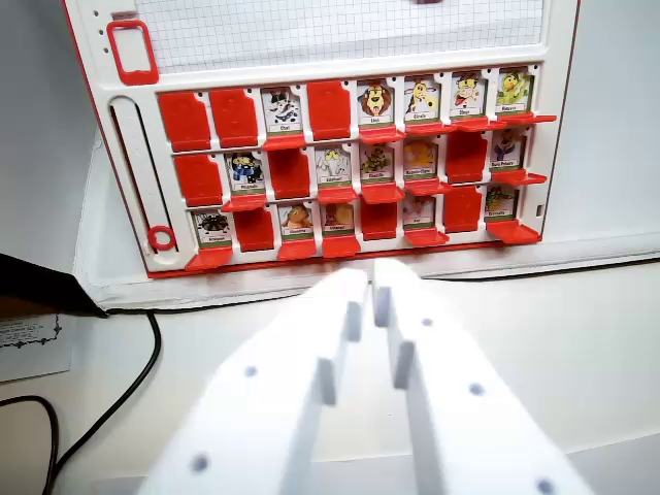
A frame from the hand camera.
- depth difference (the game board at (340, 165) farther than pixel (360, 22)): 1.5 in
- sensor-to-pixel (485, 159) distance: 10.0 in
- depth to pixel (589, 203): 11.4 in
- pixel (145, 93) depth from viewpoint: 8.9 in
- pixel (29, 349) camera depth: 10.8 in
- viewer distance to pixel (137, 381): 10.3 in
- pixel (190, 139) range from camera: 9.4 in
